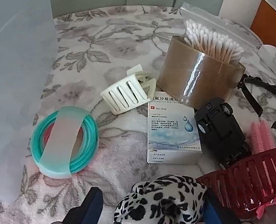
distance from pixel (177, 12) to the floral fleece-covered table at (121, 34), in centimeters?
17.4

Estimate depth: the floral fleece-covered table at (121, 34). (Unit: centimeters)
29.9

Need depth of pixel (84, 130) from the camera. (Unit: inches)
5.7

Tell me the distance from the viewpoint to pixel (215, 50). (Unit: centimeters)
14.6

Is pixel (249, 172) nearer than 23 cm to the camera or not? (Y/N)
Y

